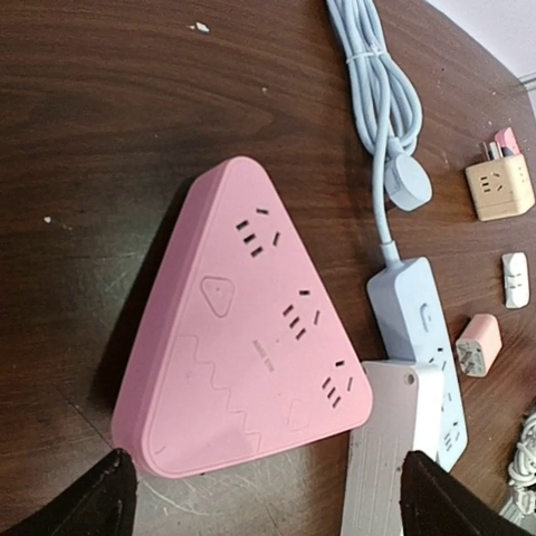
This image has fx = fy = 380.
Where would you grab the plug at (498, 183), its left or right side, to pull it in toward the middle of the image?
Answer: left
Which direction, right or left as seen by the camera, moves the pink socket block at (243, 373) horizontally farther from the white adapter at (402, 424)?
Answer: left
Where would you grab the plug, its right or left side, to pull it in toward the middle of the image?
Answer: left
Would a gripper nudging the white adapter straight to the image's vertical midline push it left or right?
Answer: left
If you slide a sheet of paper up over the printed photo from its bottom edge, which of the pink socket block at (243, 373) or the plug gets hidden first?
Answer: the pink socket block
